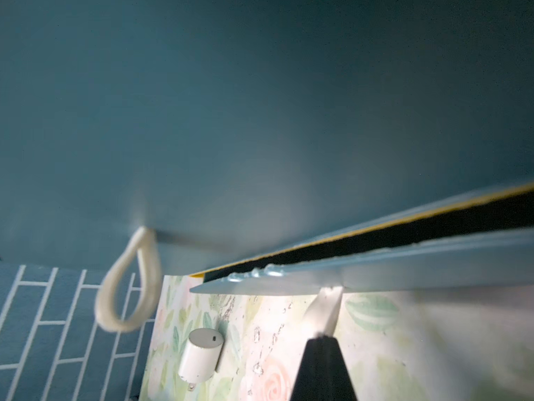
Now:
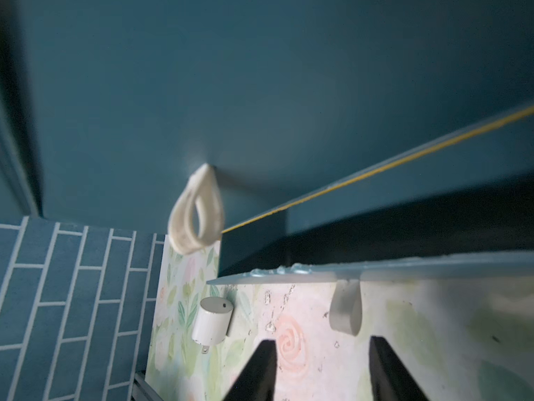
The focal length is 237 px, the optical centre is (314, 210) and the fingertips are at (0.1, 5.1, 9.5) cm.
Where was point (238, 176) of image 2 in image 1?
[184, 236]
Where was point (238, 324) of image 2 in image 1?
[227, 360]
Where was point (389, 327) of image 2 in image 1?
[380, 389]
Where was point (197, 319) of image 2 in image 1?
[185, 353]
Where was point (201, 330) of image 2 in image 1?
[187, 367]
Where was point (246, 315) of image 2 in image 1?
[235, 351]
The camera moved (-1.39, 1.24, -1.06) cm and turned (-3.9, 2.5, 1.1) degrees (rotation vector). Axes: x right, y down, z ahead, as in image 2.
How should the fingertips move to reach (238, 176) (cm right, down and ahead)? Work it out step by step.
Match in image 1: (184, 236)
Lens distortion: small
With the camera's turn undone = (184, 236) rotated by (3.9, -2.5, -1.1) degrees = (171, 223)
Shift in x = 171 − 238 = -67 px
Pixels from centre = 171 − 314 = -143 px
Depth = (focal length × move right − pixels from centre × move ahead) / shift = (237 × (-1.39) − (-143) × (-1.06)) / (-67) = (-329.43 − 151.58) / (-67) = -481.01 / (-67) = 7.2 cm
Right of the camera = (x − centre x) × depth / focal length = (238 − 314) × 7.2 / 237 = -2.3 cm
Down from the camera = (y − centre y) × depth / focal length = (176 − 210) × 7.2 / 237 = -1.0 cm
From the fingertips = (right, down, depth) − fingertips = (-2.3, -1.0, 7.2) − (0.1, 5.1, 9.5) = (-2.4, -6.1, -2.3) cm
Would the fingertips close on that exact spot? no
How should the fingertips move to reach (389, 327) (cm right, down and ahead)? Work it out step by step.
Match in image 1: (380, 389)
Lens distortion: small
With the camera's turn undone = (380, 389) rotated by (3.9, -2.5, -1.1) degrees = (369, 362)
Shift in y = 362 − 327 = 35 px
Pixels from centre = 362 − 210 = 152 px
Depth = (focal length × move down − pixels from centre × move ahead) / shift = (237 × 1.24 − 152 × (-1.06)) / 35 = (293.88 − (-161.12)) / 35 = 455 / 35 = 13.0 cm
Right of the camera ≈ 4.1 cm
Down from the camera ≈ 5.9 cm
From the fingertips = (right, down, depth) − fingertips = (4.1, 5.9, 13.0) − (0.1, 5.1, 9.5) = (4.0, 0.8, 3.5) cm
Would the fingertips close on that exact spot? no
